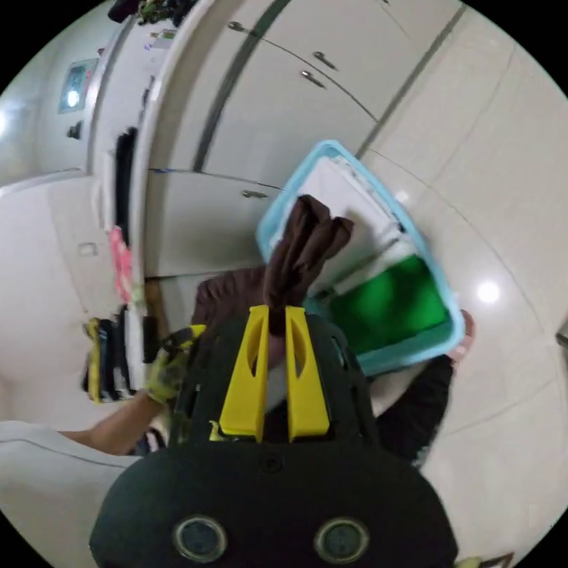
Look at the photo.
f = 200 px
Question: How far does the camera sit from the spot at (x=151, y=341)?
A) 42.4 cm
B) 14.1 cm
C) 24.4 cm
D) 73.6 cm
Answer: A) 42.4 cm

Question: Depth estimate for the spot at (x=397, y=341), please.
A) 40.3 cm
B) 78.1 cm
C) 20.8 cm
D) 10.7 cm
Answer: A) 40.3 cm

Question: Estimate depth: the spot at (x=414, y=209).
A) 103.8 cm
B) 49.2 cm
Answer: B) 49.2 cm

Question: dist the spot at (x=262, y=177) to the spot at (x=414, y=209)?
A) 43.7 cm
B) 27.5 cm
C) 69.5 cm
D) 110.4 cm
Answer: A) 43.7 cm

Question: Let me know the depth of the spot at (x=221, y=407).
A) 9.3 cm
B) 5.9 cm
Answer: B) 5.9 cm

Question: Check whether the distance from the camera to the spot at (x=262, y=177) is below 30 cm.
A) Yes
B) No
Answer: B) No

